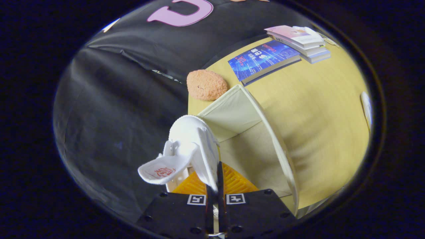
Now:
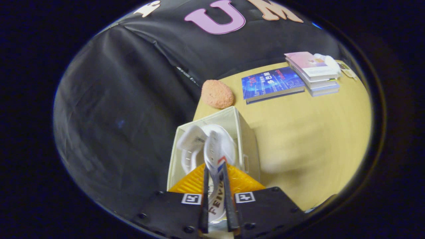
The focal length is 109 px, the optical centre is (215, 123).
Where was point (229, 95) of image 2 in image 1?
[221, 81]
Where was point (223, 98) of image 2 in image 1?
[215, 85]
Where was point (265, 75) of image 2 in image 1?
[253, 51]
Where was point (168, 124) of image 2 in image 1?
[161, 135]
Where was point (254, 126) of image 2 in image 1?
[265, 107]
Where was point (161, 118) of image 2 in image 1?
[153, 128]
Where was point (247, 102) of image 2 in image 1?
[244, 84]
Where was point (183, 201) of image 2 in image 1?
on the gripper
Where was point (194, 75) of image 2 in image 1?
[174, 73]
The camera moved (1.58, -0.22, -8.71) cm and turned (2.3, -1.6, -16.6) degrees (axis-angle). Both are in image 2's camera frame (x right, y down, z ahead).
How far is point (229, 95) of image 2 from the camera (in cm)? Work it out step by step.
Same point in image 1: (221, 81)
Lens distortion: too large to triangulate
Estimated depth: about 45.0 cm
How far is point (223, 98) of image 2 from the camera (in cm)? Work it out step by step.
Same point in image 1: (215, 85)
Lens distortion: too large to triangulate
Estimated depth: about 44.6 cm
